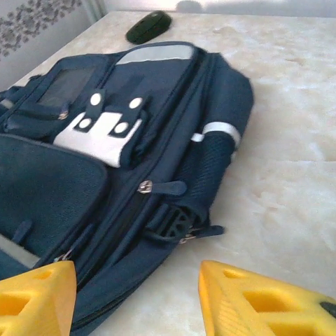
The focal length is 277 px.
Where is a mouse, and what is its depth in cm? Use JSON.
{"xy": [149, 26], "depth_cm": 52.9}
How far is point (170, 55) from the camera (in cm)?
33.6
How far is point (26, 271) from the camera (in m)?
0.204
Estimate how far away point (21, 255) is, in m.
0.216
